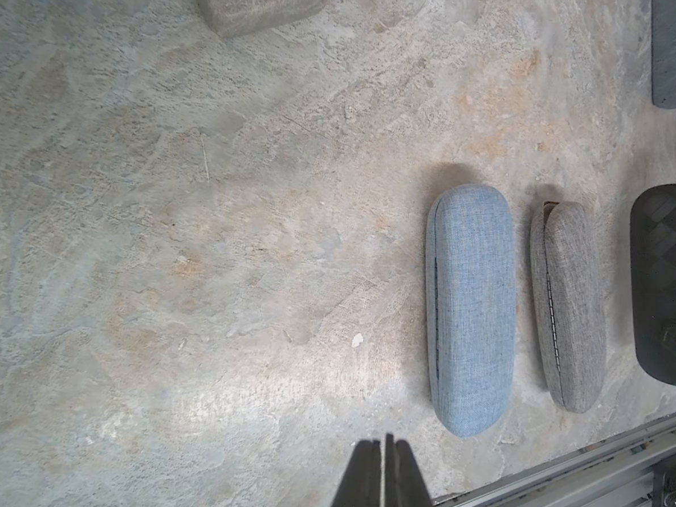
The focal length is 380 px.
[request] Quick check: width of the grey case seen at (569, 306)? Roughly is fine.
[reply] About 2 inches.
[request] The grey case seen at (569, 306): how long? Roughly is fine.
[reply] Looks like 6 inches.
